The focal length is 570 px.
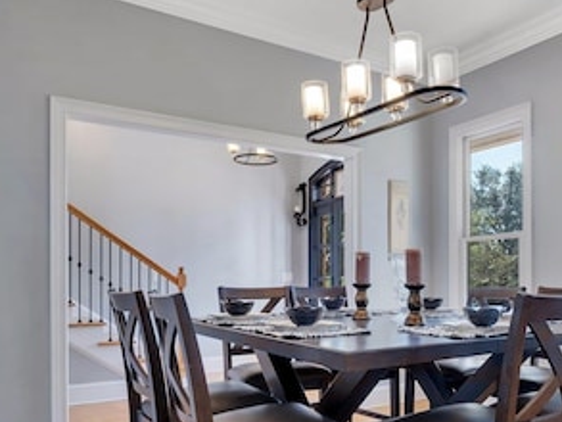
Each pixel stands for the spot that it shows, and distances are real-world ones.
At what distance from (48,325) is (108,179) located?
3.75 metres

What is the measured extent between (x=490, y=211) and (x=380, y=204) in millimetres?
902

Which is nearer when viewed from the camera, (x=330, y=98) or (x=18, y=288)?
(x=18, y=288)

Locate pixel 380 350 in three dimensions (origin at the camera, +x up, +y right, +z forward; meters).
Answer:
(-0.39, 0.28, 1.52)

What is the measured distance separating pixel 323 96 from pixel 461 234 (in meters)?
2.25

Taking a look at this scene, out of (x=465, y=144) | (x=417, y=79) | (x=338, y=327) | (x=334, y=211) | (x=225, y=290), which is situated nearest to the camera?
(x=338, y=327)

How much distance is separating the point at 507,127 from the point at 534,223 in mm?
822

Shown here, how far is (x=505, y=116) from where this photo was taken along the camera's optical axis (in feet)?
13.9

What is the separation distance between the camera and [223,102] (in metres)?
4.14

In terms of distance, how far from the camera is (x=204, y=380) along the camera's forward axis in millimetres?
1590

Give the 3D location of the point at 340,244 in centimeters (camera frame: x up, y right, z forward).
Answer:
(-40, 72, 655)

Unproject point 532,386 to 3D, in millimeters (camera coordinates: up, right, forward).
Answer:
(-778, 1118, 2321)

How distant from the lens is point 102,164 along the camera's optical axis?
7011 mm

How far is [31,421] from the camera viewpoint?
11.0 ft

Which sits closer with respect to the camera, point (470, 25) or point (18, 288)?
point (18, 288)

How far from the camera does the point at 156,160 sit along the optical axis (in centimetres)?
731

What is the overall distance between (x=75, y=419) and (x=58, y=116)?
7.44 feet

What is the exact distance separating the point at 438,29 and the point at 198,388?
11.6 ft

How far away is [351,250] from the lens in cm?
458

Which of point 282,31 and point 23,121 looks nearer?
point 23,121

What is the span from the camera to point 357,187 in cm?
464

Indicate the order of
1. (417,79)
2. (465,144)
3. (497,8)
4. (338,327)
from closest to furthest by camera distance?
(338,327)
(417,79)
(497,8)
(465,144)

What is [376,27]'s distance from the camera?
4314 mm
